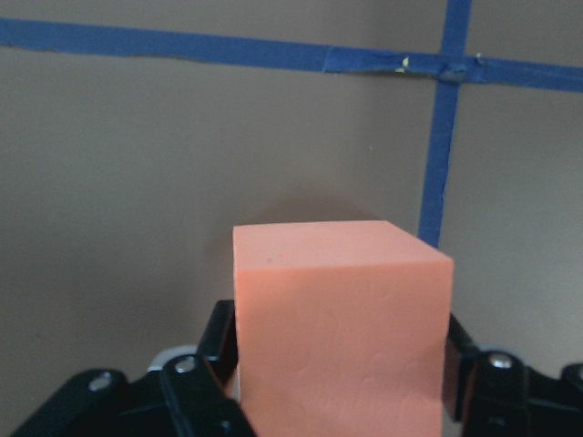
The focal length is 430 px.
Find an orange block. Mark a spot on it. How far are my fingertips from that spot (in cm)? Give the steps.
Where the fingertips would meet: pixel (329, 320), depth ≈ 15.9 cm
Orange block: pixel (342, 300), depth ≈ 11.6 cm
Forward = object depth − fingertip depth = 11.6 − 15.9 = -4.3 cm
Right of the fingertips ≈ 0.0 cm
Down from the fingertips ≈ -1.6 cm
Straight-line distance = √(forward² + right² + down²) = √((-4.3)² + 0.0² + (-1.6)²) = 4.6 cm
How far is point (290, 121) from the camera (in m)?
0.165
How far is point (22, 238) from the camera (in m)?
0.161
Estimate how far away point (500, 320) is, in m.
0.195
